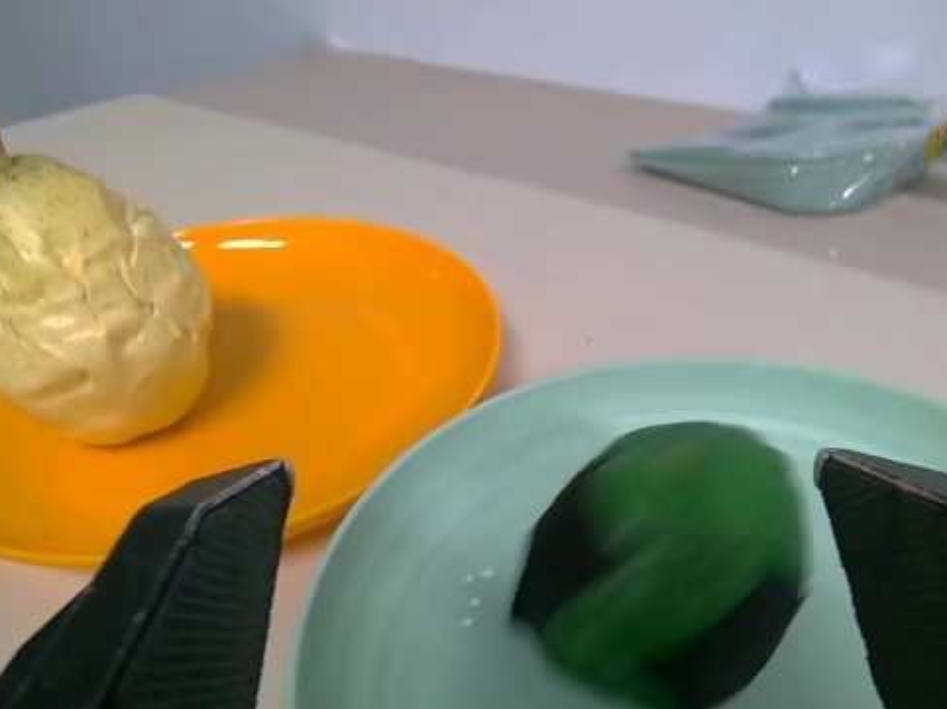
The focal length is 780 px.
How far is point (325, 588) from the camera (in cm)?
16.9
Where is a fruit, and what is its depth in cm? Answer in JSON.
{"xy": [672, 570], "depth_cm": 13.9}
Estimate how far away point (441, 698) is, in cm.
16.2
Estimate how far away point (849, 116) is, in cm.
39.4
